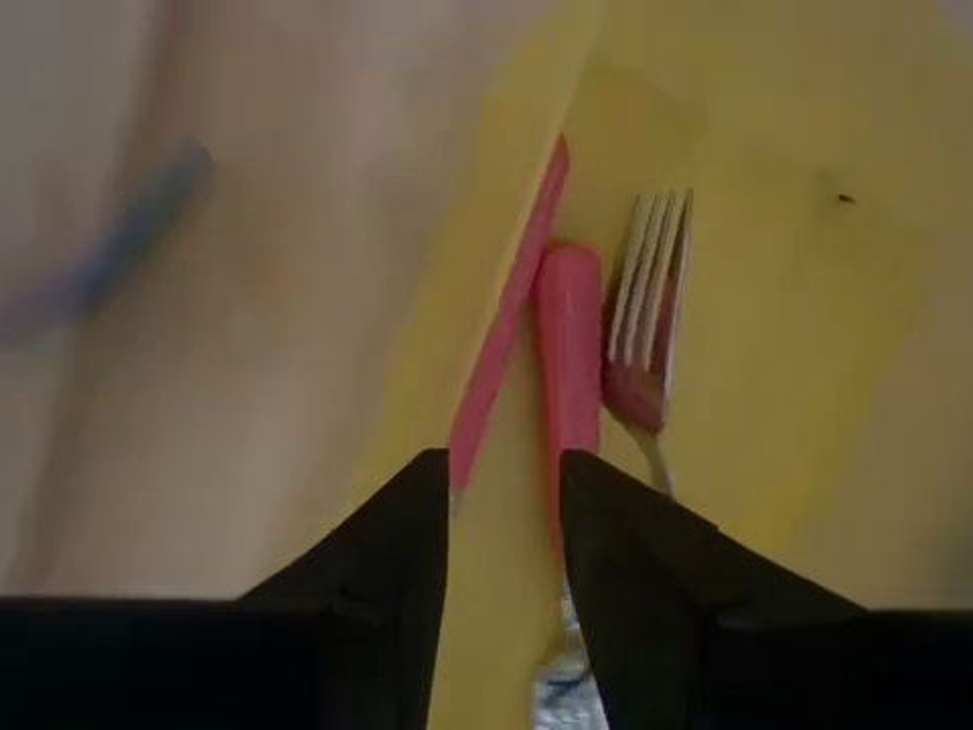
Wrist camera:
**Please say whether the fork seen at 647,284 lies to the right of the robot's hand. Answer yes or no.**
yes

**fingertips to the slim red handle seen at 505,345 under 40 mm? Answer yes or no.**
no

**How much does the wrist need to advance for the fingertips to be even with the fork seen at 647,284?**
The fork seen at 647,284 is 0.093 m ahead.

